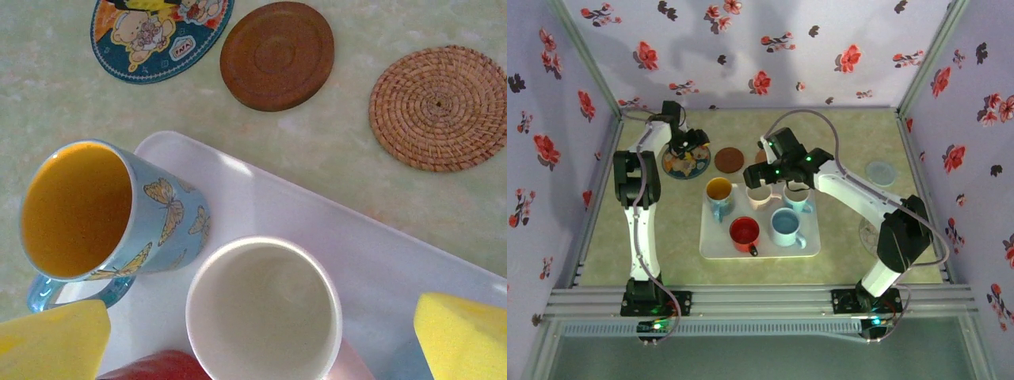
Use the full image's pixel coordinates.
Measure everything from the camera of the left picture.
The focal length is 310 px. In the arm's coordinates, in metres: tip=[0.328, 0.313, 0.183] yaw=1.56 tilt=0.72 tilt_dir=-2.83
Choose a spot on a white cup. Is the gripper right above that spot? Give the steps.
White cup: at (263, 310)
Where the gripper would land: (315, 283)
Gap right in the picture ~ -0.040 m
Gap up in the picture ~ -0.018 m
Picture right, in the arm's axes = (cos(yaw), sin(yaw)) = (cos(1.56), sin(1.56)) = (0.011, 1.000)
Picture up, in the arm's axes = (-sin(yaw), cos(yaw)) = (-1.000, 0.011)
Move = gap right * picture right + gap up * picture up = -0.040 * (0.011, 1.000) + (-0.018) * (-1.000, 0.011) = (0.018, -0.040) m
New position = tip + move = (0.328, 0.313) + (0.018, -0.040) = (0.346, 0.273) m
Length of the move = sqrt(0.018**2 + (-0.040)**2) = 0.044 m
Lined up (within 0.02 m)? 0.044 >= 0.02, so no
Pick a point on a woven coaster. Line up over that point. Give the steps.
Woven coaster: at (437, 107)
Where the gripper would land: (315, 283)
Gap right in the picture ~ 0.107 m
Gap up in the picture ~ 0.135 m
Picture right, in the arm's axes = (cos(yaw), sin(yaw)) = (cos(1.56), sin(1.56)) = (0.011, 1.000)
Picture up, in the arm's axes = (-sin(yaw), cos(yaw)) = (-1.000, 0.011)
Move = gap right * picture right + gap up * picture up = 0.107 * (0.011, 1.000) + 0.135 * (-1.000, 0.011) = (-0.134, 0.108) m
New position = tip + move = (0.328, 0.313) + (-0.134, 0.108) = (0.194, 0.421) m
Length of the move = sqrt((-0.134)**2 + 0.108**2) = 0.172 m
Lined up before moving (within 0.02 m)? 0.172 >= 0.02, so no
